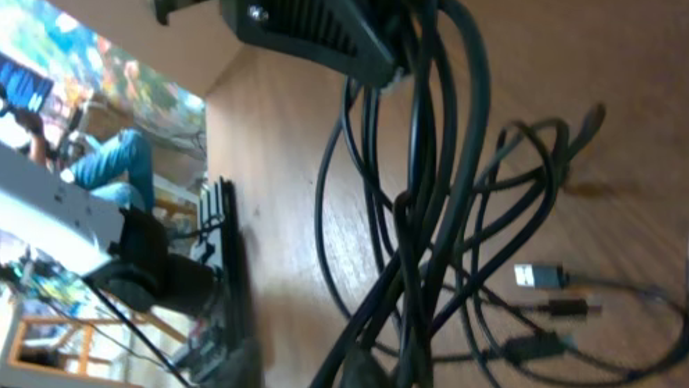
Which lies at a shorter distance from the camera: the spot at x=228, y=146 or the spot at x=374, y=24?
A) the spot at x=228, y=146 B) the spot at x=374, y=24
Answer:
B)
farther from camera: the spot at x=174, y=237 or the spot at x=114, y=173?
A) the spot at x=174, y=237 B) the spot at x=114, y=173
Answer:
B)
What is the depth value of the spot at x=574, y=141?
A) 0.892 m B) 0.536 m C) 0.322 m D) 0.193 m
Answer:
C)
How far does the spot at x=354, y=13 lie from the point of view of this shot?
A) 0.313 m B) 0.076 m C) 0.155 m D) 0.633 m
Answer:
C)
From the camera, how far is the spot at x=613, y=84?
A) 0.322 m B) 0.478 m C) 0.217 m
Answer:
A)
dist the spot at x=114, y=173 to the spot at x=174, y=237?
A) 1.428 m B) 2.574 m
Answer:
A)
